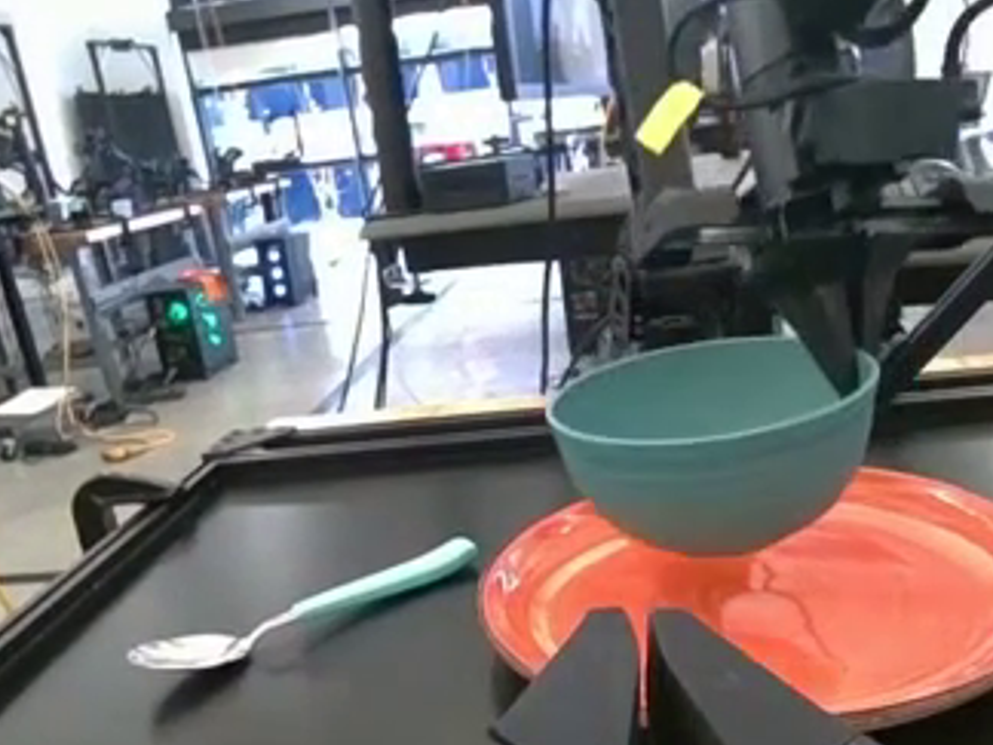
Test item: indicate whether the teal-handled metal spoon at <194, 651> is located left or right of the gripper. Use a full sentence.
To reach the teal-handled metal spoon at <194, 651>, the hand has to go left.
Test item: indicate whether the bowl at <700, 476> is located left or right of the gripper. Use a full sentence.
To reach the bowl at <700, 476>, the hand has to go right.
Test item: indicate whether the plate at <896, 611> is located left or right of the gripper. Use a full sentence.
To reach the plate at <896, 611>, the hand has to go right.
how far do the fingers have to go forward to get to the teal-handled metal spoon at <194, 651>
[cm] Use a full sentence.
The teal-handled metal spoon at <194, 651> lies ahead of the gripper tips, along the gripper axis, by 34.4cm.
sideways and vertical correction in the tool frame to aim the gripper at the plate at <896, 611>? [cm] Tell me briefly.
The gripper should go 14.7cm right and 15.5cm down.
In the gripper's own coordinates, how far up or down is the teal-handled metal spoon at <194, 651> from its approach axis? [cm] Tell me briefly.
Shift 19.3cm down.
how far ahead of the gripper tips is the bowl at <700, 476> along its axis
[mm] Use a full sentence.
To be level with the bowl at <700, 476>, the gripper must still advance 286mm.
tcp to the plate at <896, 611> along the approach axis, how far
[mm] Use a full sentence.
The gripper's remaining advance to be level with the plate at <896, 611> is 315mm.
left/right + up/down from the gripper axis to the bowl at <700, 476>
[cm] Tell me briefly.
Shift 4.9cm right and 7.9cm down.
